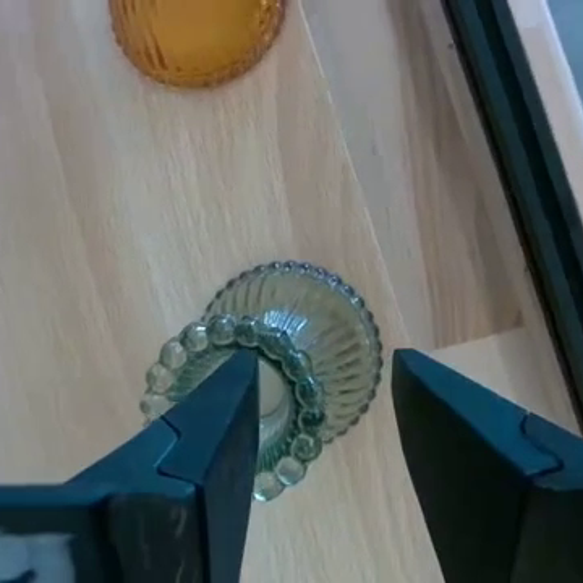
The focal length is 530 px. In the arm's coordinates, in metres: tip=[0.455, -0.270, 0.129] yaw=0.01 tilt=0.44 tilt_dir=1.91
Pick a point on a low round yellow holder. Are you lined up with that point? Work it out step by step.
Low round yellow holder: at (195, 41)
Where the gripper would land: (352, 350)
Gap right in the image ≈ -0.054 m
Gap up in the image ≈ 0.111 m
Image right, in the arm's axes = (cos(yaw), sin(yaw)) = (cos(0.01), sin(0.01)) = (1.000, 0.010)
Image up, in the arm's axes = (-sin(yaw), cos(yaw)) = (-0.010, 1.000)
Move = gap right * image right + gap up * image up = -0.054 * (1.000, 0.010) + 0.111 * (-0.010, 1.000) = (-0.055, 0.110) m
New position = tip + move = (0.455, -0.270) + (-0.055, 0.110) = (0.400, -0.160) m
Length of the move = sqrt((-0.055)^2 + 0.110^2) = 0.123 m
Lined up (within 0.02 m)? 0.123 >= 0.02, so no
